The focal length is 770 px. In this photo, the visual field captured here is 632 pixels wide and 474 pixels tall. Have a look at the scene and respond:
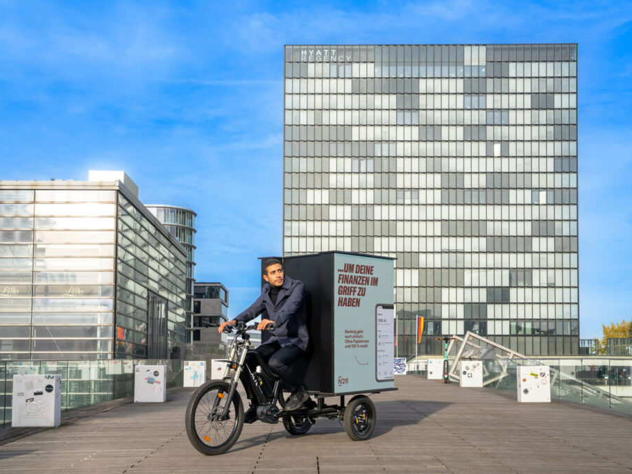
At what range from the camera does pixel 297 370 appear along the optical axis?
1026 cm

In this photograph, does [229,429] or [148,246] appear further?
[148,246]

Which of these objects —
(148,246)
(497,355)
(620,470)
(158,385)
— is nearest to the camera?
(620,470)

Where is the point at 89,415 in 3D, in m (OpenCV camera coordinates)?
(-4.53, 3.57, 15.49)

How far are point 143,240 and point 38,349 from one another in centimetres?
1110

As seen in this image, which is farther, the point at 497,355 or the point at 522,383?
the point at 497,355

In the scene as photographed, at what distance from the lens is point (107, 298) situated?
4015 cm

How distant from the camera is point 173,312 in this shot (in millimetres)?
61808

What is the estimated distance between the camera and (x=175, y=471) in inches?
312

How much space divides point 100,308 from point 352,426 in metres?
32.0

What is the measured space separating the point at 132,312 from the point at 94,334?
14.7 ft

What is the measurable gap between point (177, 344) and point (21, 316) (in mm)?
24108

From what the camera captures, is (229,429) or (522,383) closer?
(229,429)

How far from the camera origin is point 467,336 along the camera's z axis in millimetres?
35428

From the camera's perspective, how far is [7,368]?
1366 centimetres

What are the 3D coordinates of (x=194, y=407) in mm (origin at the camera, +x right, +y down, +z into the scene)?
(-1330, 1862, 8472)

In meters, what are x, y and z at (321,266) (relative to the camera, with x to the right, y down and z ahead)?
(0.08, 0.41, 10.51)

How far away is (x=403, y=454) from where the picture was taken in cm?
921

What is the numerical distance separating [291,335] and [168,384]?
1634cm

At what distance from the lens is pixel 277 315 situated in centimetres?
944

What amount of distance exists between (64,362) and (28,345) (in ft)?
79.8

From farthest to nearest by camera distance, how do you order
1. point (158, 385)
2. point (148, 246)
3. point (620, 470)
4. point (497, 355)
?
point (148, 246), point (497, 355), point (158, 385), point (620, 470)

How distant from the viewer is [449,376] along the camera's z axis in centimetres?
3330
